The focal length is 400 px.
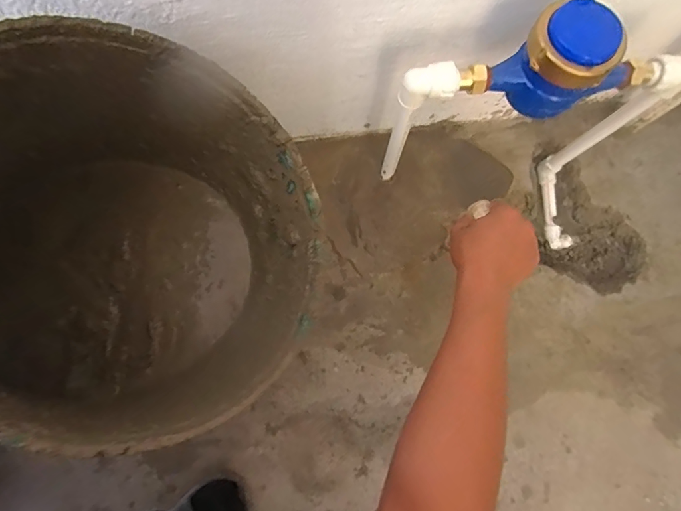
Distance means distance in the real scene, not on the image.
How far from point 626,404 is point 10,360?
0.784 metres

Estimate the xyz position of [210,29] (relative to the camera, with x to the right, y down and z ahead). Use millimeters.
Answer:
(-126, -219, 383)

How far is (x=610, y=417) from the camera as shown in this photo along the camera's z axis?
22.19 inches

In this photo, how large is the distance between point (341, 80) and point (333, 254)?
0.808 ft

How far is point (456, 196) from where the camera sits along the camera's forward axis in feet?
2.078

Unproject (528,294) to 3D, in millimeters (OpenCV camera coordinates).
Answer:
(285, 59, 603)

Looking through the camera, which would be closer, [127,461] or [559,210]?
[127,461]

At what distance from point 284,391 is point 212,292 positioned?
20.9cm

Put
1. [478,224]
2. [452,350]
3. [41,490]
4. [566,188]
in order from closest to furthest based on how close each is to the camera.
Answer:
[452,350], [478,224], [41,490], [566,188]

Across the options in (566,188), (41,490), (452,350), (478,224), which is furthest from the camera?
(566,188)

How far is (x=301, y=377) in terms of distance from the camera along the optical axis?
580mm

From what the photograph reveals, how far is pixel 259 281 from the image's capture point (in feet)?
1.449

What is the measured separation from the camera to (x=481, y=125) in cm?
65.4

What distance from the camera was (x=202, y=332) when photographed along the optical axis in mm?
442

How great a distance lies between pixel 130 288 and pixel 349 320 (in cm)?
29.1

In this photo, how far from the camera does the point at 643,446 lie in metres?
0.554

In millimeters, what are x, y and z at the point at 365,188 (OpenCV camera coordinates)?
(40, -106, 623)

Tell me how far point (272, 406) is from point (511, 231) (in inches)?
15.72

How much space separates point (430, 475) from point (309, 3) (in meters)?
0.422

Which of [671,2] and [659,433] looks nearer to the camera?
[671,2]

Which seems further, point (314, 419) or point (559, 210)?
point (559, 210)

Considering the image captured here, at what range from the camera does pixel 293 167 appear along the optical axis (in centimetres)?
39.1

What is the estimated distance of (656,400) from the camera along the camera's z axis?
56.9 centimetres
